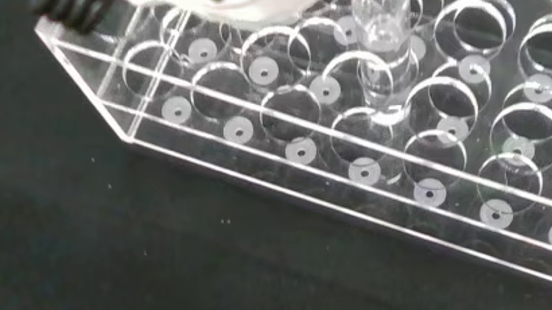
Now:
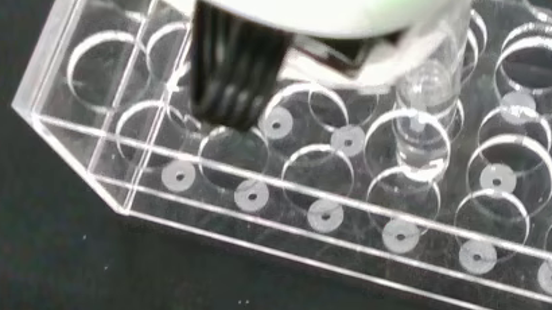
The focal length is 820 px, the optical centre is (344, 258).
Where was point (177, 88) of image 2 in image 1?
[177, 33]
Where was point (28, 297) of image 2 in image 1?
[42, 206]
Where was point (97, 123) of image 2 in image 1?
[108, 51]
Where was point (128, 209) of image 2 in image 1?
[132, 137]
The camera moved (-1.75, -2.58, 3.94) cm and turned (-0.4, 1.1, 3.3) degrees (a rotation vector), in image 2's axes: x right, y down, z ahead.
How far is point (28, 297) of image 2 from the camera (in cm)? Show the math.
In image 1: (42, 206)
Lens distortion: small
Without the rotation = (42, 206) rotated by (0.4, -1.1, -3.3) degrees = (21, 218)
Parallax in y = 218 - 297 = -79 px
Pixels from centre = 218 - 258 = -40 px
Depth = (focal length * move down - pixels from centre * move ahead) / parallax = (820 * (-2.58) - (-40) * 3.94) / (-79) = (-2115.6 - (-157.6)) / (-79) = -1958 / (-79) = 24.8 cm
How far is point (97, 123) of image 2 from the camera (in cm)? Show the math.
In image 1: (108, 51)
Lens distortion: small
Without the rotation = (108, 51) rotated by (0.4, -1.1, -3.3) degrees = (79, 58)
Parallax in y = 58 - 123 = -65 px
Pixels from centre = 58 - 258 = -200 px
Depth = (focal length * move down - pixels from centre * move ahead) / parallax = (820 * (-2.58) - (-200) * 3.94) / (-65) = (-2115.6 - (-788)) / (-65) = -1327.6 / (-65) = 20.4 cm
